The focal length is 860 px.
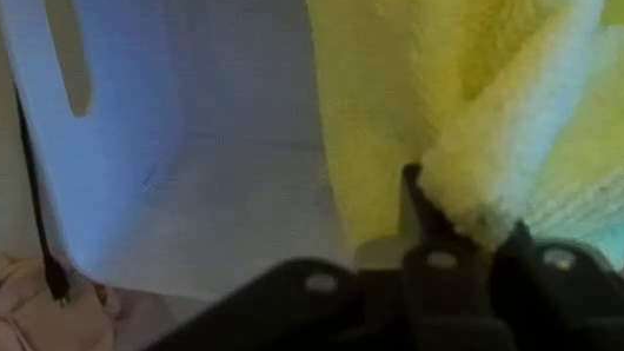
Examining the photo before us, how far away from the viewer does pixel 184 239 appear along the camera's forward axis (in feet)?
1.839

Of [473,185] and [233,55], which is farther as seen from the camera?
[233,55]

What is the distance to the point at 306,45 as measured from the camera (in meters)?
0.576

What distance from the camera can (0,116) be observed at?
28.20 inches

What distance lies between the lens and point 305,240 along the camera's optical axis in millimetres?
553

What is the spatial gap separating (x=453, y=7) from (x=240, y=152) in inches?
18.85

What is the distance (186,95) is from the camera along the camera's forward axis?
62.7 cm

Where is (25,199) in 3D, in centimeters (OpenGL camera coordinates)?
(-25.5, -2.1, -76.9)

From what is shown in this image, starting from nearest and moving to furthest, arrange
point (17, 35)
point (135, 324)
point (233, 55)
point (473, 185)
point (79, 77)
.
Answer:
point (473, 185)
point (17, 35)
point (79, 77)
point (233, 55)
point (135, 324)

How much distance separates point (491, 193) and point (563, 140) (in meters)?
0.025

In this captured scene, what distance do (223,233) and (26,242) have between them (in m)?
0.315

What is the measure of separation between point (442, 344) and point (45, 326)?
739 mm

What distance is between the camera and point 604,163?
16.0 cm

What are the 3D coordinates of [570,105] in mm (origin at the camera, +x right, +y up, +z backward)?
(47, 13, -158)

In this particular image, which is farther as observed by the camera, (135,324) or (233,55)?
(135,324)

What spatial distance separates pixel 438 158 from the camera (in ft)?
0.494

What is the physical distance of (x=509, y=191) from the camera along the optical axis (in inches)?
5.74

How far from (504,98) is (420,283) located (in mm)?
43

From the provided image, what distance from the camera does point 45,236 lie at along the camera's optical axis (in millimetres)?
782

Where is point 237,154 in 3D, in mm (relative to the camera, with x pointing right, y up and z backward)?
(-55, 15, -628)

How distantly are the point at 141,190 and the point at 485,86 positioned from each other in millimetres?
462

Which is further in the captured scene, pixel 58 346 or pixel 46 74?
pixel 58 346

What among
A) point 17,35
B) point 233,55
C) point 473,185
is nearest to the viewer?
point 473,185
